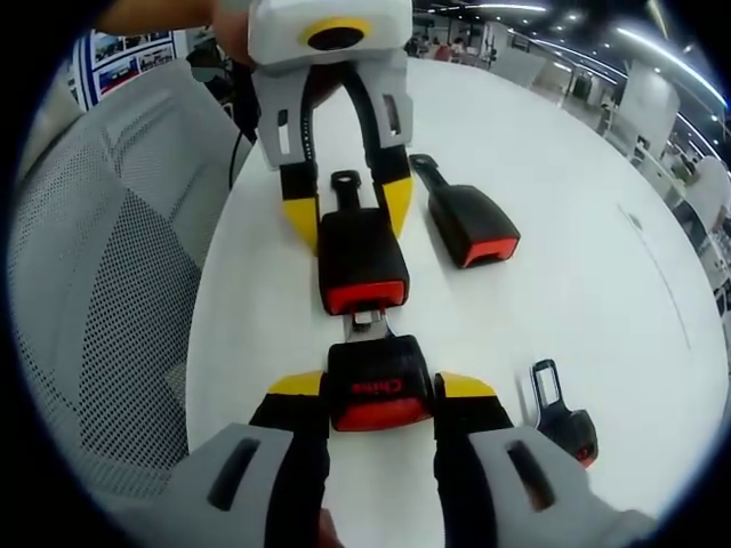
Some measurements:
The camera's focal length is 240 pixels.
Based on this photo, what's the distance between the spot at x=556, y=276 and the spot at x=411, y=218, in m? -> 0.148 meters
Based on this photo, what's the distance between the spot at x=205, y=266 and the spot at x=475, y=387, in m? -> 0.218 meters
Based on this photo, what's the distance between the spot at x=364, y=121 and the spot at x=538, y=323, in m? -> 0.192 meters
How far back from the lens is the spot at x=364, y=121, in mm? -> 133 millimeters
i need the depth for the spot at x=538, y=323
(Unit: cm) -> 15.4 centimeters
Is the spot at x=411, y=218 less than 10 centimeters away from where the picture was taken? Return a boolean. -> false
